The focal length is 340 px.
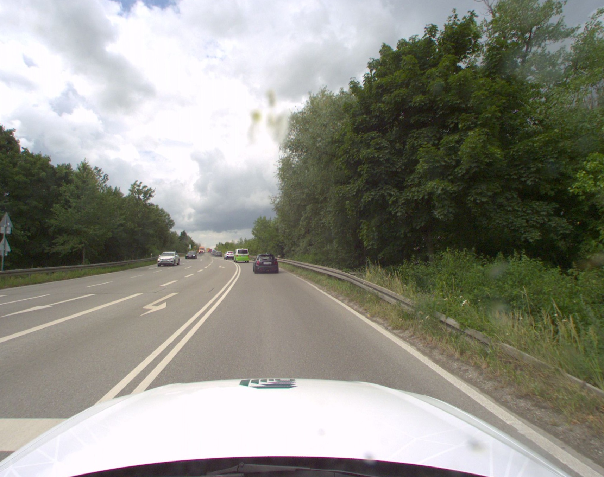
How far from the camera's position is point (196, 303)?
10.1m

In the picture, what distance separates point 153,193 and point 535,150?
45720 millimetres

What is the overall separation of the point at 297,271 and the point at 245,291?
11.4m

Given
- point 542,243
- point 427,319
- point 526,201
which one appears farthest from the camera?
point 542,243

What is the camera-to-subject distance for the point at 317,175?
2151 cm

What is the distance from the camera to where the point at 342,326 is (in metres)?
6.81

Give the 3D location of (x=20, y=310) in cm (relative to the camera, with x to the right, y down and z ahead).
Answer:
(-796, 200, 870)

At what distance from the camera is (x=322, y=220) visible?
2218cm

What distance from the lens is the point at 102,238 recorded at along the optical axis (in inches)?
1139

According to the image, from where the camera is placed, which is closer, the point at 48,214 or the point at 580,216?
the point at 580,216

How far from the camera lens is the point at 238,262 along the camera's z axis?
46.3 m

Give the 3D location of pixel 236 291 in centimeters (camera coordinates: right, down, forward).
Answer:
(-264, 208, 1315)

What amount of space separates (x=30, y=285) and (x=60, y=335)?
48.1 feet

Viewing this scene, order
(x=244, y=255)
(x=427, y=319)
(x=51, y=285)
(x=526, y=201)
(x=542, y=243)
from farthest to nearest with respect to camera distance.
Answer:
(x=244, y=255) > (x=51, y=285) > (x=542, y=243) > (x=526, y=201) > (x=427, y=319)

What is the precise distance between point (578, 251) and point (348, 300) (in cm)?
939

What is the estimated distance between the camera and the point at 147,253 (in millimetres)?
48648

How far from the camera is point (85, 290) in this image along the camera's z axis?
14.3 metres

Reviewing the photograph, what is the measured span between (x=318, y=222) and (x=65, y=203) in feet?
79.0

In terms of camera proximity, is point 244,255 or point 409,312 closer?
point 409,312

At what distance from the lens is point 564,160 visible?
1264cm

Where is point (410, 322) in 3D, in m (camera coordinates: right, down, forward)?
(1.97, 1.55, 6.59)

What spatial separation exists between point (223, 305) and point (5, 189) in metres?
28.6

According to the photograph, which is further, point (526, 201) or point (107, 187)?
point (107, 187)
